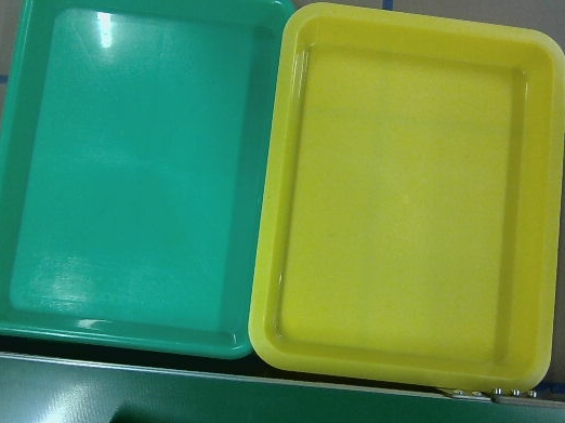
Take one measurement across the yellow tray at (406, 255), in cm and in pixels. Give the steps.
Actual span ≈ 25.9 cm
Opposite edges: (266, 182), (558, 215)
Apparent span = sqrt((558 - 266)^2 + (215 - 182)^2) = 294 px
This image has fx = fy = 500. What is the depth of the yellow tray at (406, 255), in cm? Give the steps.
Distance from the camera = focal length * actual span / apparent span = 500 * 25.9 / 294 = 44.0 cm
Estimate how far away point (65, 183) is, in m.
0.461
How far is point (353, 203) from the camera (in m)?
0.466
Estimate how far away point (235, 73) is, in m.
0.476
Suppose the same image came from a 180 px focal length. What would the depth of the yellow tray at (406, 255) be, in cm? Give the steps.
Distance from the camera = focal length * actual span / apparent span = 180 * 25.9 / 294 = 15.9 cm
